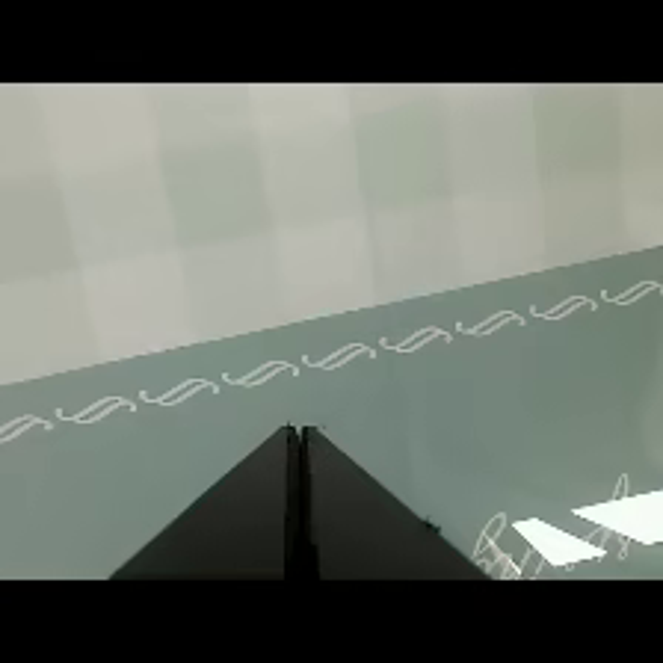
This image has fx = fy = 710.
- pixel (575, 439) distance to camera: 34.3 centimetres.
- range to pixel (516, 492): 34.3 centimetres.
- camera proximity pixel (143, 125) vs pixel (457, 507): Pixel (143, 125).
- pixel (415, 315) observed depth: 31.5 centimetres.
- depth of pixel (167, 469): 30.9 centimetres.
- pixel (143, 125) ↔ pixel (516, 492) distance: 23.7 centimetres.
